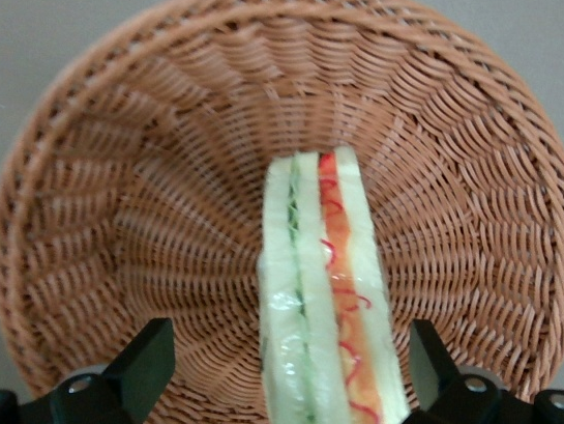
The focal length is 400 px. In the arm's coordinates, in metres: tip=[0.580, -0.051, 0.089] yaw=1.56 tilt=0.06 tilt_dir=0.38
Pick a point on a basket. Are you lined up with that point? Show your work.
Basket: pixel (129, 206)
Going straight down, the gripper lands at: (294, 326)
Gap right in the picture ≈ -0.098 m
Gap up in the picture ≈ 0.033 m
Picture right, in the arm's axes = (cos(yaw), sin(yaw)) = (cos(1.56), sin(1.56)) = (0.011, 1.000)
Picture up, in the arm's axes = (-sin(yaw), cos(yaw)) = (-1.000, 0.011)
Move = gap right × picture right + gap up × picture up = -0.098 × (0.011, 1.000) + 0.033 × (-1.000, 0.011) = (-0.034, -0.098) m
Target = tip + move = (0.580, -0.051) + (-0.034, -0.098) = (0.546, -0.149) m
Length of the move = √((-0.034)² + (-0.098)²) = 0.104 m
Lined up (within 0.02 m)? 0.104 ≥ 0.02, so no
